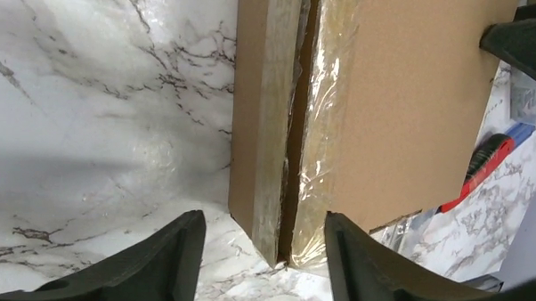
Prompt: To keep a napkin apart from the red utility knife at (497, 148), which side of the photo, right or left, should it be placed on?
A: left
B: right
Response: A

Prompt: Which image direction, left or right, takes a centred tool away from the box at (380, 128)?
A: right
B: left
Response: B

